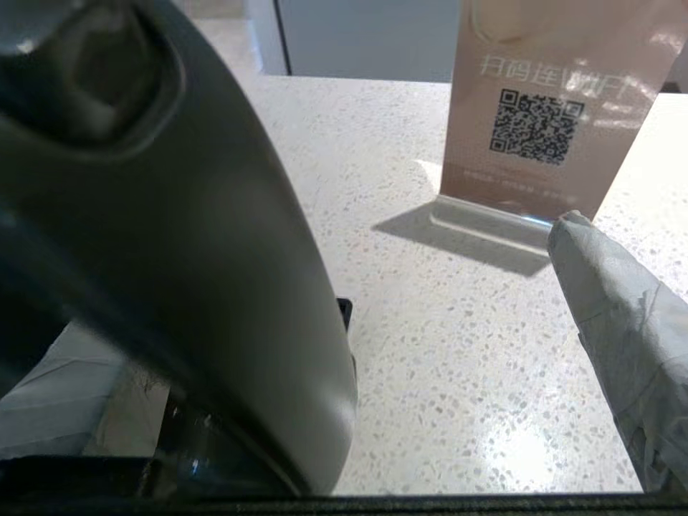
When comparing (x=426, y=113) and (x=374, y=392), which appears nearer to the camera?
(x=374, y=392)

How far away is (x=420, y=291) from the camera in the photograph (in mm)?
264

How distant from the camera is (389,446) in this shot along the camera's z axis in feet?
0.709

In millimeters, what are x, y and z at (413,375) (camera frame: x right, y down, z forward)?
(35, 60, 236)

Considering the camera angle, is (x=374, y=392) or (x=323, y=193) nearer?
(x=374, y=392)

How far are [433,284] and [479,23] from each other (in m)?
0.137

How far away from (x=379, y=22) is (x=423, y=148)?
1.224m

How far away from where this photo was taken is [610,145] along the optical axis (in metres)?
0.236

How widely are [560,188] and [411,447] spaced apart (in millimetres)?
166

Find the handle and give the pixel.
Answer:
(179, 237)

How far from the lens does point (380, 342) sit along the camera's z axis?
0.817 feet

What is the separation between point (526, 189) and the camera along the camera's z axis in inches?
10.80

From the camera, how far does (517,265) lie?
27.1cm

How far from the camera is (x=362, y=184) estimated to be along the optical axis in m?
0.317

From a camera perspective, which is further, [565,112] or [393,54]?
[393,54]

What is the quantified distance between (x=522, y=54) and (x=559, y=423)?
7.06 inches

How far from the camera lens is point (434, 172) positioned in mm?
320

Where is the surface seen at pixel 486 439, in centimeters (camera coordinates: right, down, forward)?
(6.6, 8.5, 21.4)
